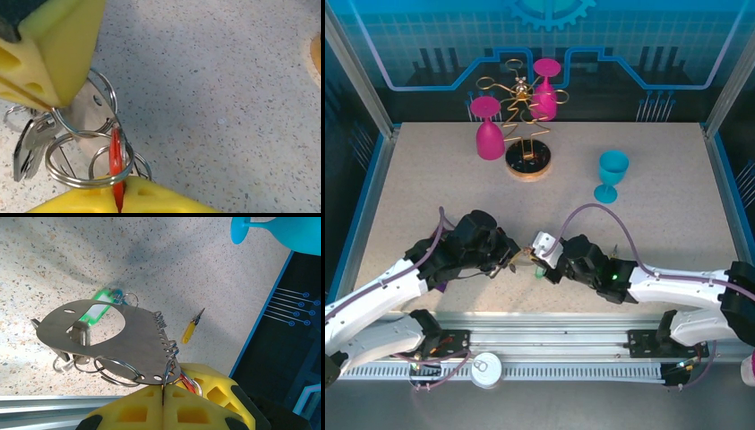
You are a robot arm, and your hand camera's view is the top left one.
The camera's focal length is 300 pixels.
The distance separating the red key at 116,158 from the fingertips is 0.015 metres.
